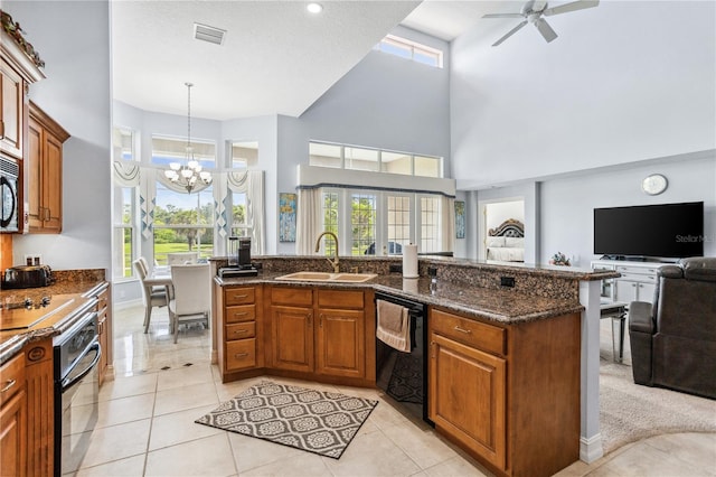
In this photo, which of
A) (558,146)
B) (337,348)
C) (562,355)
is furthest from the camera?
(558,146)

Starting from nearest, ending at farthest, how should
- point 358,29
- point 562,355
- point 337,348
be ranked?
point 562,355 → point 337,348 → point 358,29

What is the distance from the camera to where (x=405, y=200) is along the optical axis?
25.3 feet

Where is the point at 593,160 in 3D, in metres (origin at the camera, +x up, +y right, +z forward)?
(1.29, 3.90, 5.79)

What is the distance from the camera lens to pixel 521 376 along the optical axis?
1.74 metres

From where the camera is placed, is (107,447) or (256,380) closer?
(107,447)

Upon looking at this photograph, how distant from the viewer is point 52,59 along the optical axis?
9.95 ft

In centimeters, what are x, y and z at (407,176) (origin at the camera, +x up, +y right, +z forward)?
(136, 109, 762)

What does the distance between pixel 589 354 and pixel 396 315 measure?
1.14 m

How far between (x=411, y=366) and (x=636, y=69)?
5907 millimetres

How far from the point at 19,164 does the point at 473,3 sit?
795cm

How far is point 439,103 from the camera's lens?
8289mm

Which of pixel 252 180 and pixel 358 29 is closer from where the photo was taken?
pixel 358 29

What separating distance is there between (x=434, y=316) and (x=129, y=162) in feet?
21.3

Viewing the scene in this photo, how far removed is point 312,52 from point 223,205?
12.2ft

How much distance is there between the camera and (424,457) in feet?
6.74

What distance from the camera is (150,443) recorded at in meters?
2.21

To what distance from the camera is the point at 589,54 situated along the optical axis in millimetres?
5840

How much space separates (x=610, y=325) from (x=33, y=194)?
665cm

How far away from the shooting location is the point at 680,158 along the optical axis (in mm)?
4992

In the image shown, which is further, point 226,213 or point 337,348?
point 226,213

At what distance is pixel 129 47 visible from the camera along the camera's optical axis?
416cm

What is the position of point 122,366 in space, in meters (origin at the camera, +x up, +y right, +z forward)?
(-1.28, -2.36, 3.49)
